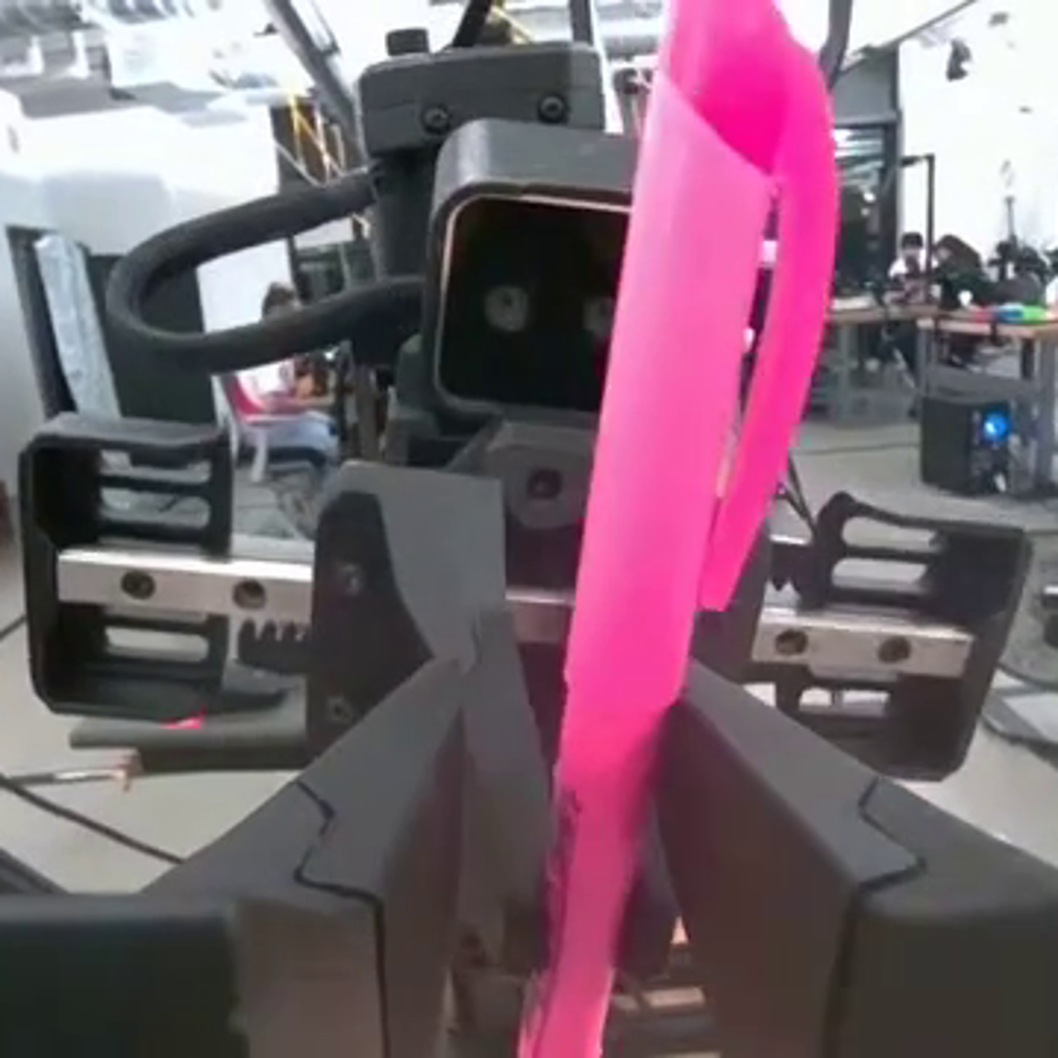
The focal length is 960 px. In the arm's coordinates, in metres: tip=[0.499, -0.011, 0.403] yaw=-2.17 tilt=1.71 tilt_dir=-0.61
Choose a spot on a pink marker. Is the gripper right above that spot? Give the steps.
Pink marker: pixel (674, 442)
Where the gripper would land: (573, 831)
Offset right in the image: about 0.012 m
Offset up in the image: about -0.011 m (measured in the arm's xy plane; from this camera angle, the point appears above the landing spot)
Image right, in the arm's axes = (cos(yaw), sin(yaw)) = (cos(-2.17), sin(-2.17)) = (-0.564, -0.826)
Image up, in the arm's axes = (-sin(yaw), cos(yaw)) = (0.826, -0.564)
Move = offset right * image right + offset up * image up = 0.012 * (-0.564, -0.826) + (-0.011) * (0.826, -0.564) = (-0.016, -0.004) m
Goal = tip + move = (0.499, -0.011) + (-0.016, -0.004) = (0.483, -0.015) m
Length of the move = sqrt((-0.016)^2 + (-0.004)^2) = 0.016 m
Lined up (within 0.02 m)? 0.016 < 0.02, so yes
